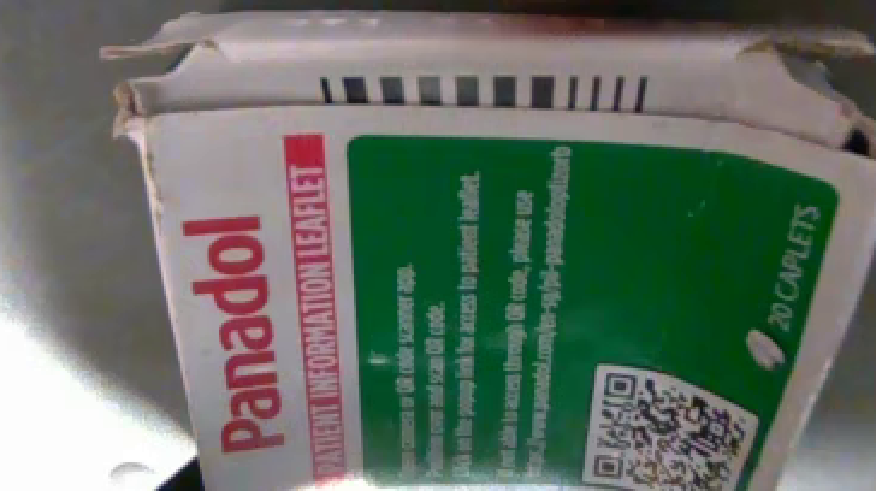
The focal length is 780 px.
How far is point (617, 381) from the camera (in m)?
0.06
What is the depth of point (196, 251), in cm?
5.9
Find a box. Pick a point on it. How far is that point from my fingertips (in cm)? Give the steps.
Where the fingertips would meet: at (448, 465), depth ≈ 9.5 cm
Box: at (516, 220), depth ≈ 5.8 cm
Forward = object depth − fingertip depth = 5.8 − 9.5 = -3.7 cm
Right of the fingertips ≈ 0.5 cm
Down from the fingertips ≈ -3.1 cm
Distance = √(forward² + right² + down²) = √((-3.7)² + 0.5² + (-3.1)²) = 4.9 cm
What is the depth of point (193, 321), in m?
0.06
